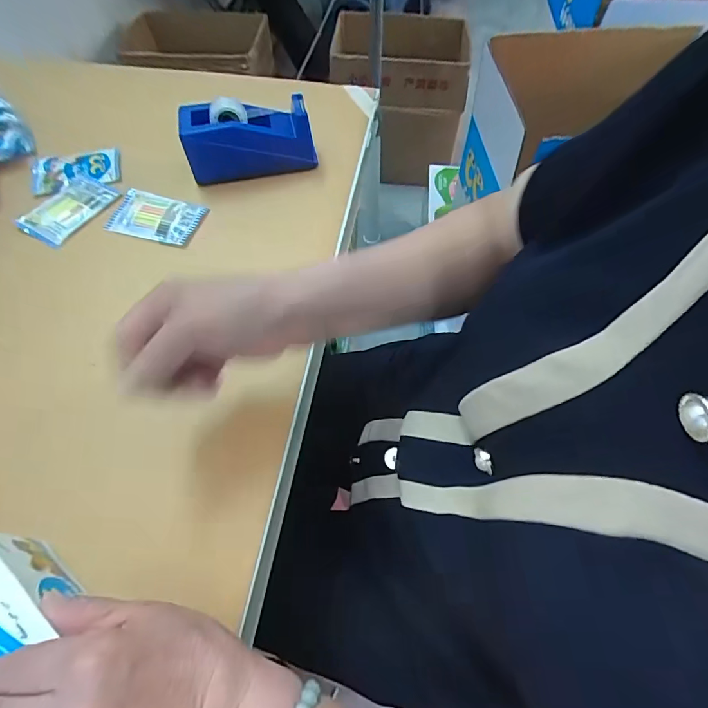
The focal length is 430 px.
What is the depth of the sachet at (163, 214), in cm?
49.0
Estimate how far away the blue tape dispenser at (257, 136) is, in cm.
50.7
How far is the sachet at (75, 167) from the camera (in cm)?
52.7
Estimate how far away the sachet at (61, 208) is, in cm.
49.9
